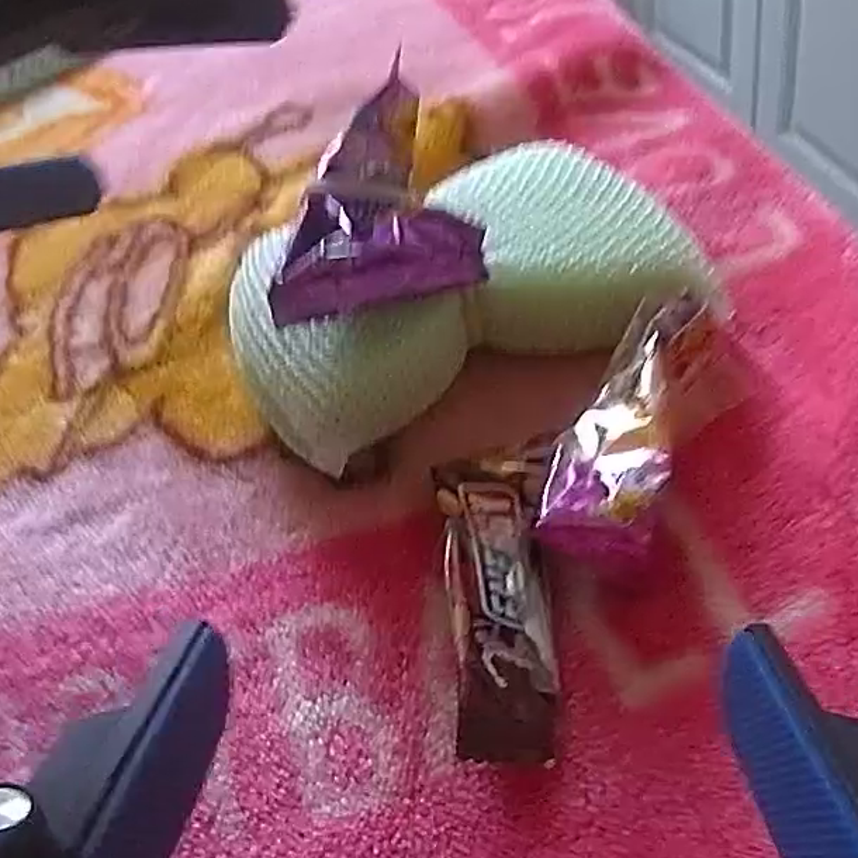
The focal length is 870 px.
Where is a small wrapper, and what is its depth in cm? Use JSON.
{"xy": [625, 424], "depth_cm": 19.1}
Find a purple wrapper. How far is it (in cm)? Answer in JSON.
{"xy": [366, 229], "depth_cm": 20.5}
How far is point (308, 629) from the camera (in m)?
0.19
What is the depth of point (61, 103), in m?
0.43
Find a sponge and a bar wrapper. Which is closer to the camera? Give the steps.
Sponge: pixel (556, 283), depth ~ 22.0 cm
Bar wrapper: pixel (502, 622), depth ~ 17.6 cm
Comparison: 17.6 < 22.0
Closer to the camera: bar wrapper
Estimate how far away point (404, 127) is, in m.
0.23
